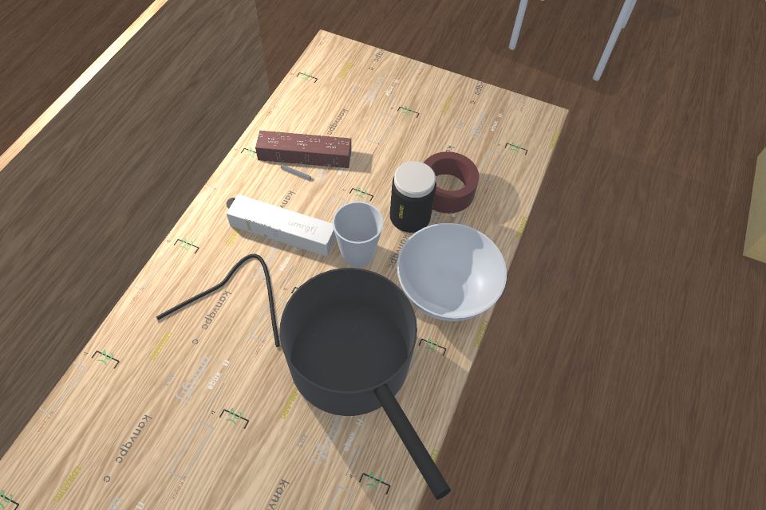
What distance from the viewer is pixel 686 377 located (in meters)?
1.941

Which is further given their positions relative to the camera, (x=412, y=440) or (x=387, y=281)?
(x=387, y=281)

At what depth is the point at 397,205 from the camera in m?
1.075

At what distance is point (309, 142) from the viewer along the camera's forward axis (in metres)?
1.189

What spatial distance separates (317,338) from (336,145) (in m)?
0.384

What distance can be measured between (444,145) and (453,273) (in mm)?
297

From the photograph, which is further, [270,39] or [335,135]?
[270,39]

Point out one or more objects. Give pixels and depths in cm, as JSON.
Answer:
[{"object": "box", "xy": [282, 225], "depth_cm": 108.6}]

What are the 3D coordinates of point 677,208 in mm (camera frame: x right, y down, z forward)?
(1075, -171, 2281)

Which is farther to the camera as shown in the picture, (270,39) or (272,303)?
(270,39)

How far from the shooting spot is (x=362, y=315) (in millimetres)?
1042

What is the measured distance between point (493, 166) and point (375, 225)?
305mm

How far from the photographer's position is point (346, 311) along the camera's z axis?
41.09 inches

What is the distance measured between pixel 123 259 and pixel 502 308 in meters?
1.197

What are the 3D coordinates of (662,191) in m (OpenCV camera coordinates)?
(1.039, -0.236, 2.319)

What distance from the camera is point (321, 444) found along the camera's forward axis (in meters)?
0.933

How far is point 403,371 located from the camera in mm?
902

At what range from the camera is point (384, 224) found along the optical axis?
114.3 cm
